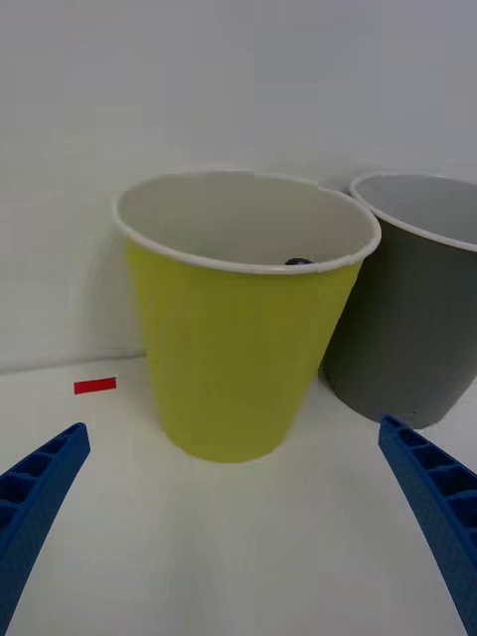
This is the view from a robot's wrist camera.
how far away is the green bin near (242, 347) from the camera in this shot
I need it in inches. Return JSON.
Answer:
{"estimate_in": 11.1}
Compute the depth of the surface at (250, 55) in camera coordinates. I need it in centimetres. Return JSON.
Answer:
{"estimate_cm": 32.7}
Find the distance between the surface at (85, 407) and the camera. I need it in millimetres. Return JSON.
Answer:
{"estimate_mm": 427}
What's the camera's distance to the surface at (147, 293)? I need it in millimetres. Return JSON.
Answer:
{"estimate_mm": 277}
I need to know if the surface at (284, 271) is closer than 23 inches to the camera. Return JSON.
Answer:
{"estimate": true}
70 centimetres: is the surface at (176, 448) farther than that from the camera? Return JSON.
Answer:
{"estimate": false}
